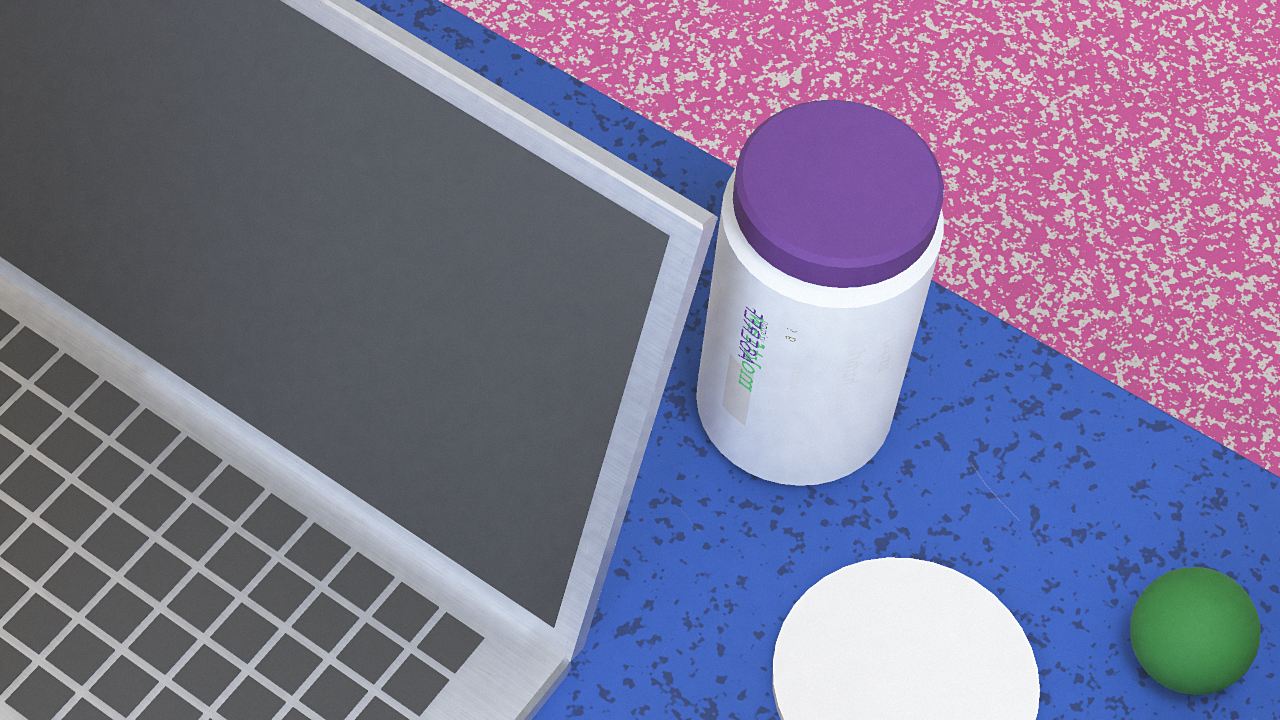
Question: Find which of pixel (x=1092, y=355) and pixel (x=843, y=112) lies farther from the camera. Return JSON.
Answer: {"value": "pixel (x=1092, y=355)"}

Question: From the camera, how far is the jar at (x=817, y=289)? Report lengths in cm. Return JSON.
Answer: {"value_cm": 72.9}

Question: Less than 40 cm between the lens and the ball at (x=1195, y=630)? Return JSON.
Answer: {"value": false}

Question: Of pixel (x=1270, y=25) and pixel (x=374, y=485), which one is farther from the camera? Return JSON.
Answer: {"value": "pixel (x=1270, y=25)"}

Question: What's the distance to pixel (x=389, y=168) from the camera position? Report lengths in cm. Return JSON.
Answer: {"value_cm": 70.4}

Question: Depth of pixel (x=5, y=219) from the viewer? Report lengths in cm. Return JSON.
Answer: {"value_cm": 82.9}

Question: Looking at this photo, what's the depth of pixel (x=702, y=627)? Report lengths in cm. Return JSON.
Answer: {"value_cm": 80.1}

